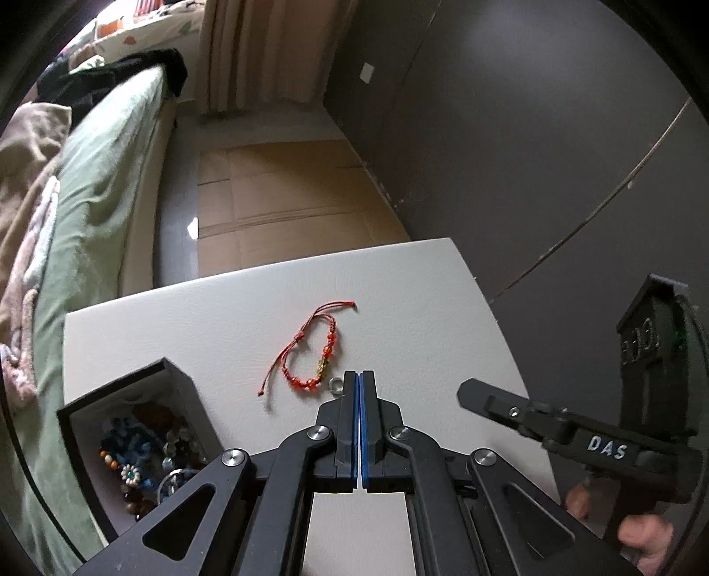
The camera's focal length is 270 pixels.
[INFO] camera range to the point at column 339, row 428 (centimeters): 8.2
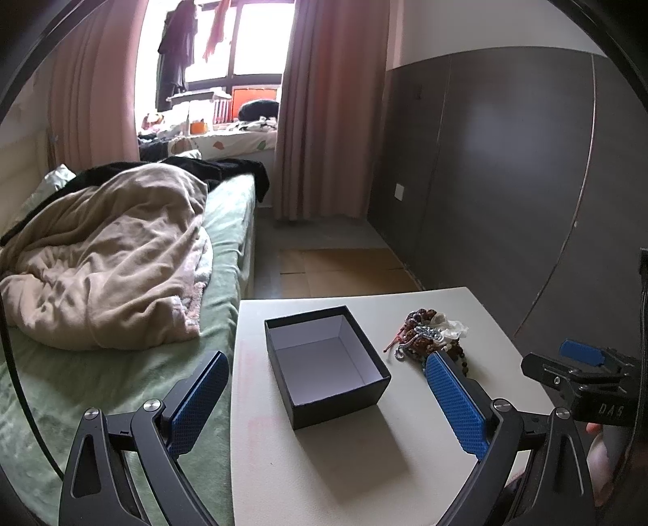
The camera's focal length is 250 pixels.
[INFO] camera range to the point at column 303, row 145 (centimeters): 138.1
